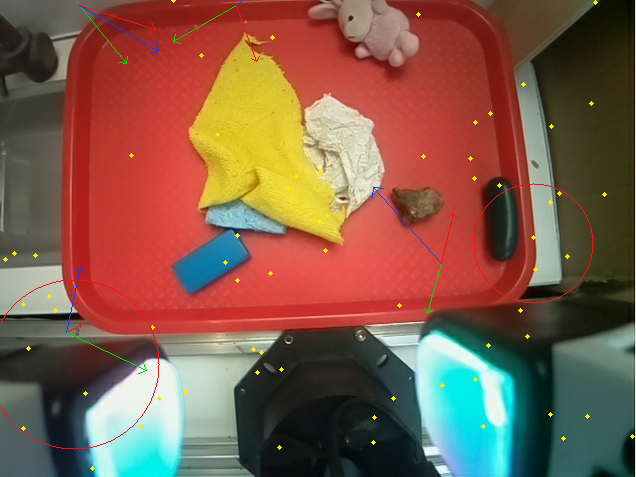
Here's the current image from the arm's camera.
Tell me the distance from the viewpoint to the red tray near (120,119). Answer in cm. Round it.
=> 29 cm.
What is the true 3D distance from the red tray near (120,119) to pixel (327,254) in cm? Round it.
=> 23 cm.
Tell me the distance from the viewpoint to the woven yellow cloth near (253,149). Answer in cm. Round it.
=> 28 cm.
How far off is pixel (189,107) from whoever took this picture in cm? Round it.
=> 30 cm.
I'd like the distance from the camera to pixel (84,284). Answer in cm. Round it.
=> 28 cm.
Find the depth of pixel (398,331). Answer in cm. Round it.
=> 29 cm.
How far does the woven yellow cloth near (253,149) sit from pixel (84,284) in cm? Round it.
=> 19 cm.
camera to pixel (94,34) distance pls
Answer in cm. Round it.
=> 29 cm.
